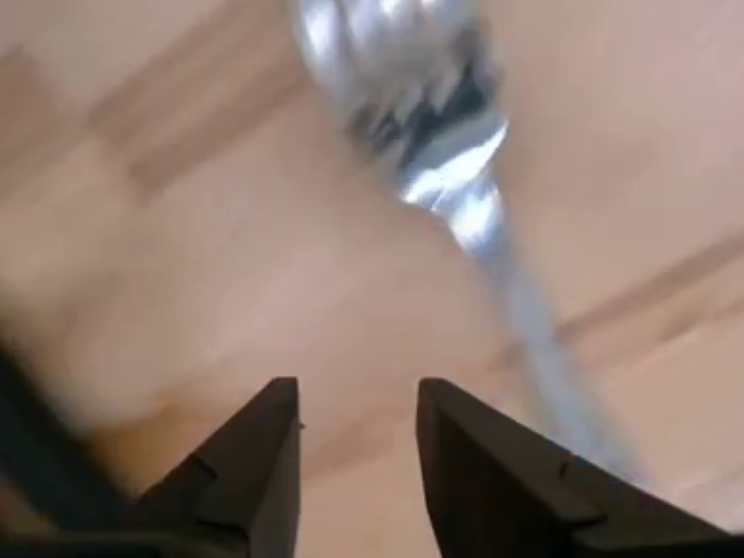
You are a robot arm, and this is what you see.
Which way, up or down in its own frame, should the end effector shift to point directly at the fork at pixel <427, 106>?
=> In the gripper frame, the vertical direction toward the fork at pixel <427, 106> is up.
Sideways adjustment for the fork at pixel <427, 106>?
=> The left/right displacement of the fork at pixel <427, 106> relative to the tool tip is 1.7 centimeters right.
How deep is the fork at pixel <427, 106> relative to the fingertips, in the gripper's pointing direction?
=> The along-axis distance from the fingertips to the fork at pixel <427, 106> works out to 4.7 centimeters.
